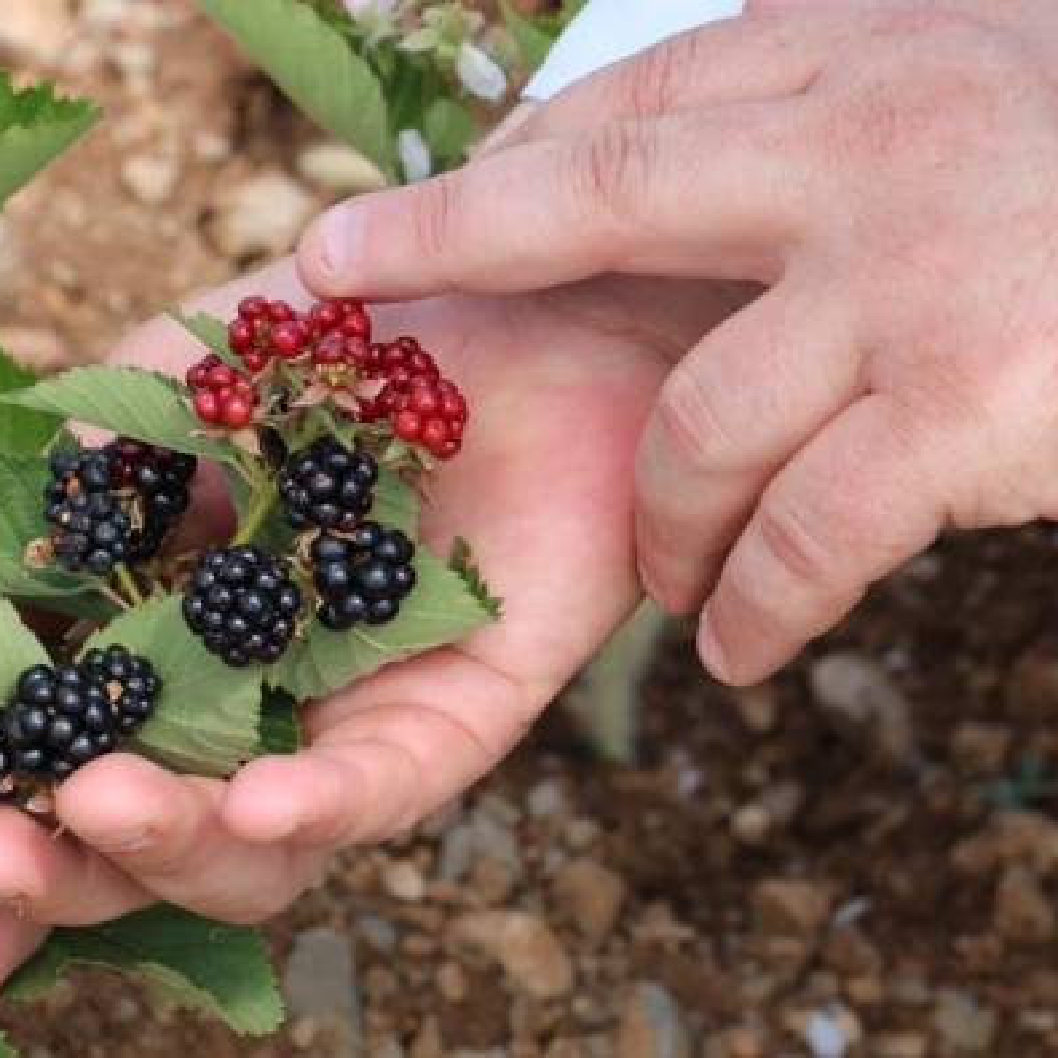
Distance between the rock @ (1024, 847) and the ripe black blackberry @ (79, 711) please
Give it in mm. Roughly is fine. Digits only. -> 362
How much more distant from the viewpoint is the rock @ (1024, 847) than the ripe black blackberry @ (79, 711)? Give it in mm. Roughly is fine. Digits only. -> 301
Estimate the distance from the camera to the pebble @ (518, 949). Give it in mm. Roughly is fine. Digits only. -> 848
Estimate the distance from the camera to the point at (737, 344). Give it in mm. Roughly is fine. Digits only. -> 669
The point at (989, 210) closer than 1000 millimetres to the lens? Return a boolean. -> True
